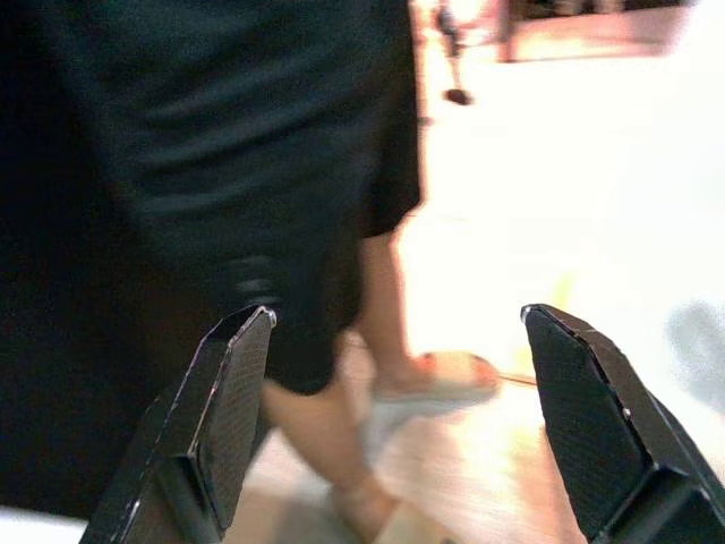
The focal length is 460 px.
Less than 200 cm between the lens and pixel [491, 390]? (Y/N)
Y.
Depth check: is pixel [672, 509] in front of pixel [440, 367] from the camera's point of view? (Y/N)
Y.
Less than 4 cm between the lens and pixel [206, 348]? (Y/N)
N.
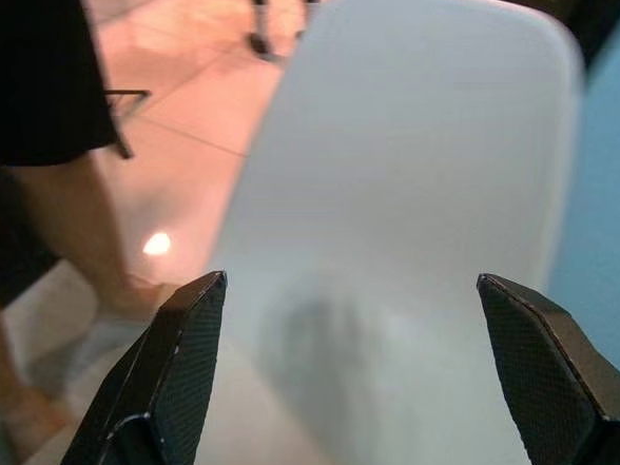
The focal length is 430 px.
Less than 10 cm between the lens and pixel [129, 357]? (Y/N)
Y.
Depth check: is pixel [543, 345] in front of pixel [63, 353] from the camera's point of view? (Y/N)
Y.
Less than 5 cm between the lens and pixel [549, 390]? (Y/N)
N.
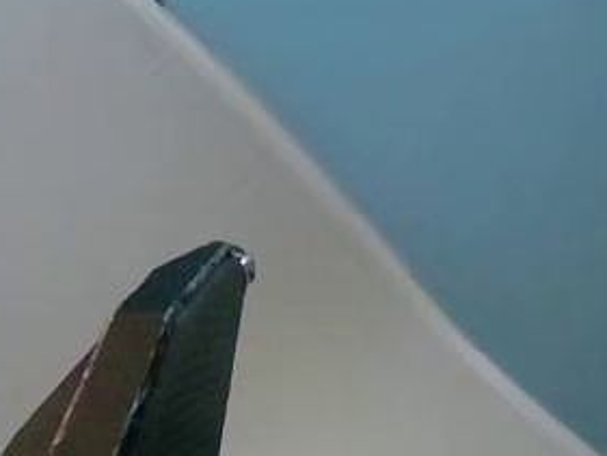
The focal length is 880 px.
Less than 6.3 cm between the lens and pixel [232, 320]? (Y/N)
N.
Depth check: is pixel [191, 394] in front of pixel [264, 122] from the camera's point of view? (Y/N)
Y.
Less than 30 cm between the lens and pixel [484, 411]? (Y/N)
N.
